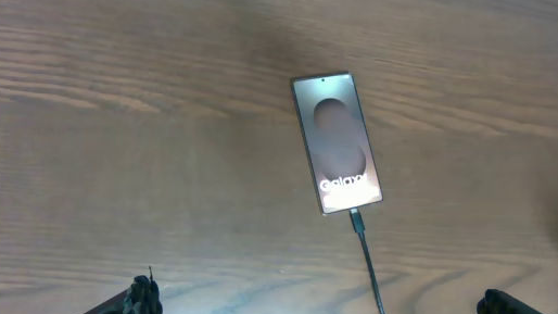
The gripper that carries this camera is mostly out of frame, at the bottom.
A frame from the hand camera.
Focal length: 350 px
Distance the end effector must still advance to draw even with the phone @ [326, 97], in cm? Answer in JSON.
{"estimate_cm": 35.5}
